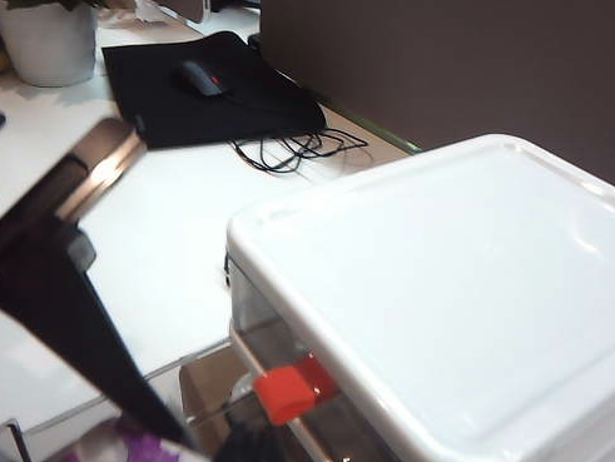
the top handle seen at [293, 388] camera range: 19.1 cm
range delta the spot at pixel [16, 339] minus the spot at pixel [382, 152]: -33.3 cm
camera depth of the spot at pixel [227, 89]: 86.4 cm
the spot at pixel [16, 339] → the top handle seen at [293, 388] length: 37.8 cm
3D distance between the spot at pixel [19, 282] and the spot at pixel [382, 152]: 69.7 cm
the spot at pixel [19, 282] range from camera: 15.5 cm
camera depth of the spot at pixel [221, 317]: 51.9 cm
